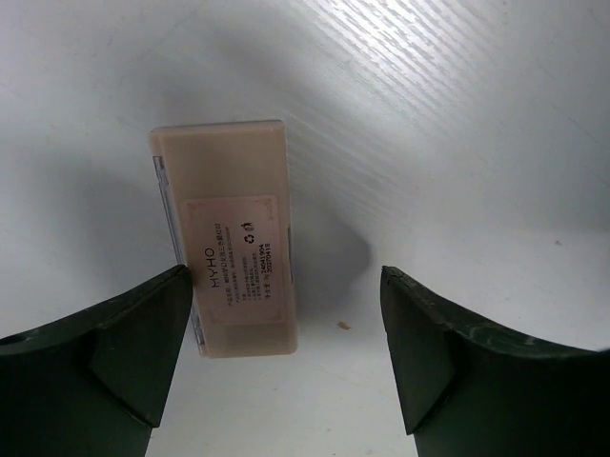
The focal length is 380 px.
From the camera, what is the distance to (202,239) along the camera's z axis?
145 mm

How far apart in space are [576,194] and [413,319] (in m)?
0.102

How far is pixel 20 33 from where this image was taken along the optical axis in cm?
11.6

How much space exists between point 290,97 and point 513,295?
137 mm

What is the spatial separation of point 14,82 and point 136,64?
0.042m

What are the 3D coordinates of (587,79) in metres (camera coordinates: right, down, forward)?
(0.102, -0.054, 0.130)

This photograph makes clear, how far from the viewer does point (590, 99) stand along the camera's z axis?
0.133m

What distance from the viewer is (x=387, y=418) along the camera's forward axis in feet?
0.705

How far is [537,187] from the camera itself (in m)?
0.149

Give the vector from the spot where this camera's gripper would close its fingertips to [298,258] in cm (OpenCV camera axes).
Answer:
(0.6, -0.6, 1.0)

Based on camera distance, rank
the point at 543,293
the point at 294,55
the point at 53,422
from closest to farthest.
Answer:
the point at 53,422 < the point at 294,55 < the point at 543,293

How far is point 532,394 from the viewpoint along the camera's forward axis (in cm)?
5.2

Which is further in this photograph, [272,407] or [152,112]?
[272,407]

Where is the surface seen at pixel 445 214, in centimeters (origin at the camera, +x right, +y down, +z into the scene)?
(6.1, -0.7, 15.3)

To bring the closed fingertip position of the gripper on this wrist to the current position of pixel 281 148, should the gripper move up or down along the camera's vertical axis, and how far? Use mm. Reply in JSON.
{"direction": "up", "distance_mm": 47}

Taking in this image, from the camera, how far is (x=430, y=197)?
14.9 cm

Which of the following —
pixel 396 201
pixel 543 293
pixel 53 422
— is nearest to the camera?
pixel 53 422

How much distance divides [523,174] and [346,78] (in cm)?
8.1

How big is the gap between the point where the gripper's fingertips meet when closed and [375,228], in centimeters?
4.2

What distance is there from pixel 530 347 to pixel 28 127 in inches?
6.37

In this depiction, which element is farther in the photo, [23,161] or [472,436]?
[23,161]

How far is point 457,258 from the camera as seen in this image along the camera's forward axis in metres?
0.164

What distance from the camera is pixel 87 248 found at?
154 mm

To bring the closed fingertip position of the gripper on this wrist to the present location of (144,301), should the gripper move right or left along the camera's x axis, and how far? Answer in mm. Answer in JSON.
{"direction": "left", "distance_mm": 38}

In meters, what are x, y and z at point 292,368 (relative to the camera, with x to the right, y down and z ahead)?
(-0.003, 0.070, 0.192)

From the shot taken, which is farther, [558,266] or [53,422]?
[558,266]

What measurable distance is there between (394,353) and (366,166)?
0.068 meters
